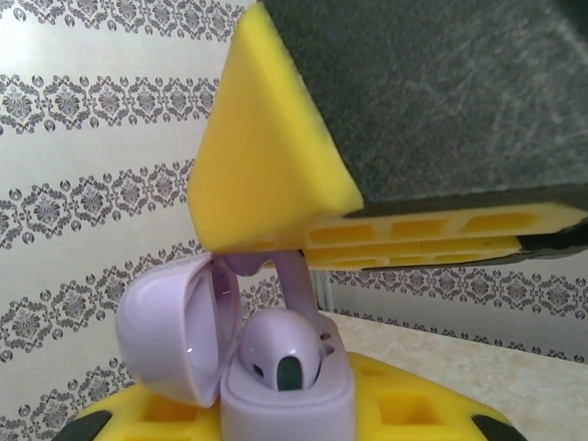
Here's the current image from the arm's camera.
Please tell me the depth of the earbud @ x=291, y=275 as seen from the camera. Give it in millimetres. 76 mm
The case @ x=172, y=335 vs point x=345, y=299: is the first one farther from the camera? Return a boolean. False
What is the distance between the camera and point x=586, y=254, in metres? 0.598 m
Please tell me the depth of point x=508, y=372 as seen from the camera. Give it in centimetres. 58.0 cm
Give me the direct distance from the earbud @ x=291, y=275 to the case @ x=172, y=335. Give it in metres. 0.026 m
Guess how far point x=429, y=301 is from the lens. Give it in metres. 0.783 m
